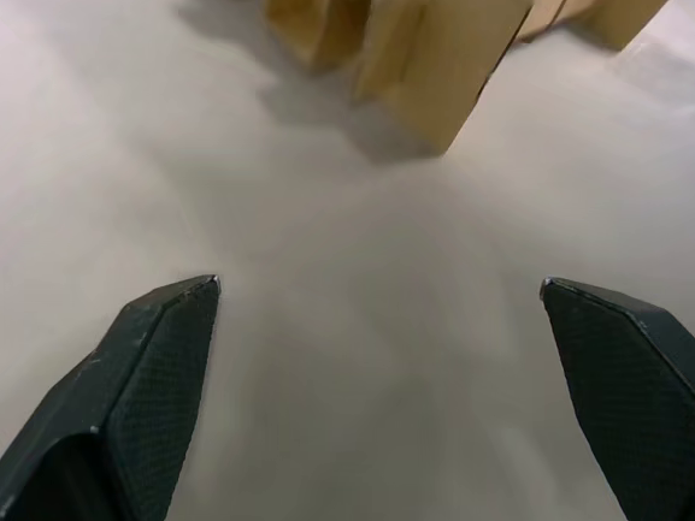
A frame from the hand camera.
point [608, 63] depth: 0.220 m
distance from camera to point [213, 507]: 0.081 m
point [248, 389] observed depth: 0.095 m
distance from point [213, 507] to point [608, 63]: 0.241 m
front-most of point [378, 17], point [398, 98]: Point [378, 17]
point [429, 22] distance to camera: 0.127 m
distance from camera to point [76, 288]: 0.097 m
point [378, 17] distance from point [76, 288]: 0.099 m
